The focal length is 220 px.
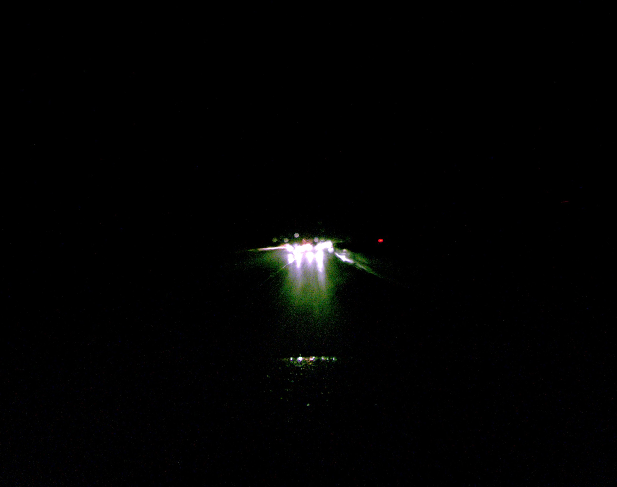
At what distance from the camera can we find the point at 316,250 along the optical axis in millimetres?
43564

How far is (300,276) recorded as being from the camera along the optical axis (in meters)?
11.0

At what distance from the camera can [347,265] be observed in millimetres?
14965

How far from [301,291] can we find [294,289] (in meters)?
0.59

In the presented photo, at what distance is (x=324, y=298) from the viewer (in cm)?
106

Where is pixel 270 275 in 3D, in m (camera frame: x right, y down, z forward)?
(-2.13, 1.61, 11.85)

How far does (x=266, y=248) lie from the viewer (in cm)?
5421

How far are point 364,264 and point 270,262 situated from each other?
33.0 ft

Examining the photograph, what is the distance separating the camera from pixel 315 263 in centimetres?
1758

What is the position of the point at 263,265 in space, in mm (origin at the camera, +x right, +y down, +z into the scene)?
(-3681, 1549, 17410)

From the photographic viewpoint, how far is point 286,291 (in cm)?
777

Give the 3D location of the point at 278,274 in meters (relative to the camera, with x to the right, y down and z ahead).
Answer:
(-1.75, 1.58, 12.18)

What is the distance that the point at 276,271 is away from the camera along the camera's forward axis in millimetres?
13413

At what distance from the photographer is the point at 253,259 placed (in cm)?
2505
